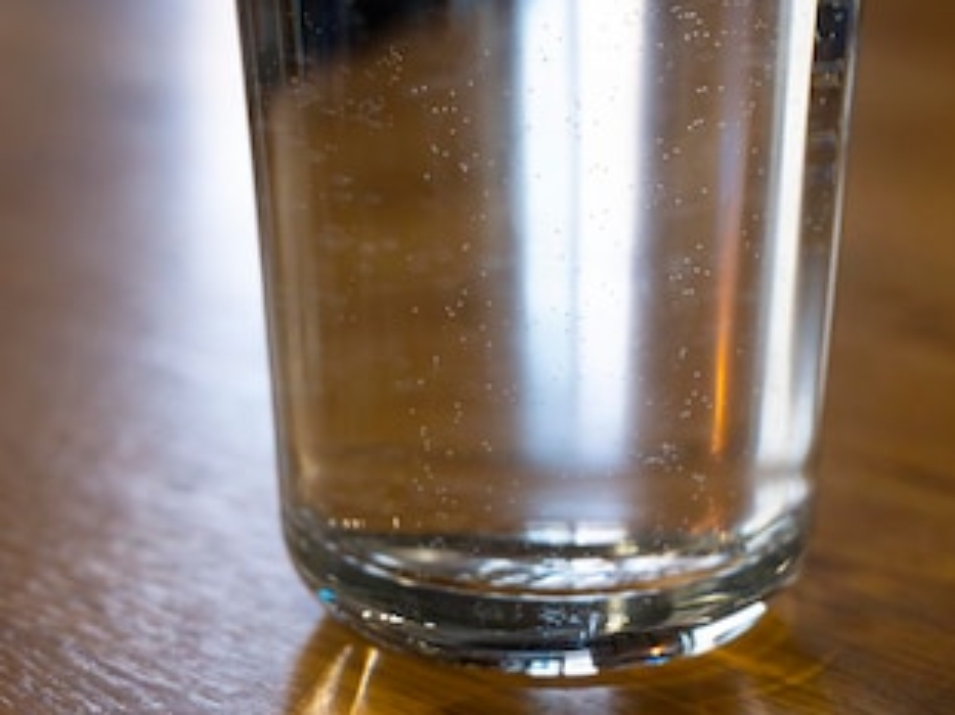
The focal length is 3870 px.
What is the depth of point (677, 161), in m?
0.449
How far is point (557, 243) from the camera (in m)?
0.446
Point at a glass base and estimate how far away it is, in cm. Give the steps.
Location: (541, 599)
Edges: (302, 575), (787, 581)
Size in pixels = sqrt((787 - 302)^2 + (581 - 575)^2) = 485 px
Actual size: about 5.7 cm
Depth = focal length * actual size / size in pixels = 3870 * 5.7 / 485 = 45.5 cm
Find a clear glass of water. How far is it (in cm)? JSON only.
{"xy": [551, 200], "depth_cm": 44.5}
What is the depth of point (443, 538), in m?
0.453
